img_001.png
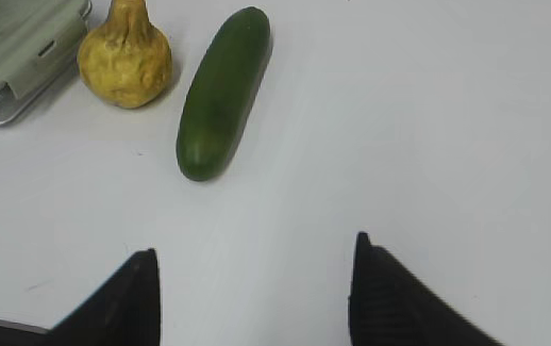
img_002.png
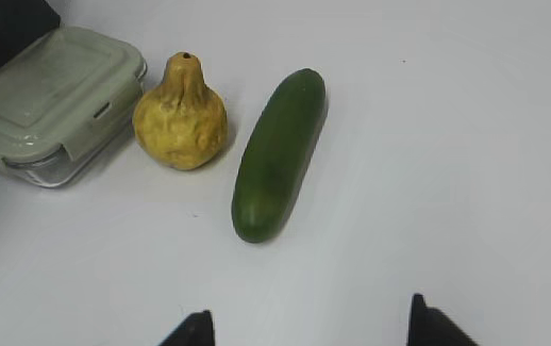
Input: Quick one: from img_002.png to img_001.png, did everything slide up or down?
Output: Up
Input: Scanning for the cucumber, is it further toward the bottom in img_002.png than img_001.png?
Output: Yes
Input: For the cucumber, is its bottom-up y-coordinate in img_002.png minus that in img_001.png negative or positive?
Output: Negative
